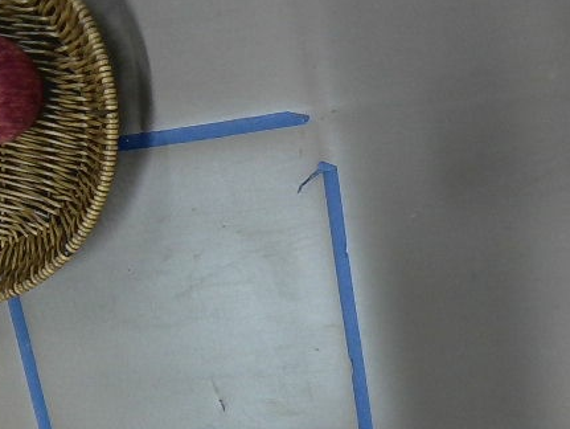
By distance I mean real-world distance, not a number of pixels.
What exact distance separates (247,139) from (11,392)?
0.256 m

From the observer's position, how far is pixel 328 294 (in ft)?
1.365

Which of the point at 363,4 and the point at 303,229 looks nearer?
the point at 363,4

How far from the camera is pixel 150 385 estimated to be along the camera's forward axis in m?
0.448

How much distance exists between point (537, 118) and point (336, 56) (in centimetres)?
13.1

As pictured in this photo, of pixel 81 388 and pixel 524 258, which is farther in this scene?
pixel 81 388

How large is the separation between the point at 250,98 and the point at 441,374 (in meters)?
0.224

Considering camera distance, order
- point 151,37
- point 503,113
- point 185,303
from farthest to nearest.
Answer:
1. point 185,303
2. point 151,37
3. point 503,113

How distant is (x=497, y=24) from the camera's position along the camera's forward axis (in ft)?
1.210

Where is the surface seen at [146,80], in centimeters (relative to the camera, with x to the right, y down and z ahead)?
(-8.7, -8.5, 40.9)

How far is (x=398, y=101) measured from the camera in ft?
1.269

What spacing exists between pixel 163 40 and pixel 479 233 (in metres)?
0.235

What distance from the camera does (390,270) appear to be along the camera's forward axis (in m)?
0.406

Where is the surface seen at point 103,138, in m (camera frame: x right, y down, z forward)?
(-0.110, -0.046, 0.396)

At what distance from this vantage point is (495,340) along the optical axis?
1.322ft

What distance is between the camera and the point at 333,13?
0.384 metres

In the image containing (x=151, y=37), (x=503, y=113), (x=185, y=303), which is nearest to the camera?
(x=503, y=113)

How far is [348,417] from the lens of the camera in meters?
0.429

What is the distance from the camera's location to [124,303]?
440 mm

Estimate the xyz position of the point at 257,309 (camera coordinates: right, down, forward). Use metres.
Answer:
(-0.019, 0.065, 0.426)

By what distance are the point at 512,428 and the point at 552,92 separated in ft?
0.752

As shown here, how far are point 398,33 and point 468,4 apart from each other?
0.148ft

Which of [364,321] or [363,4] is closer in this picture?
[363,4]
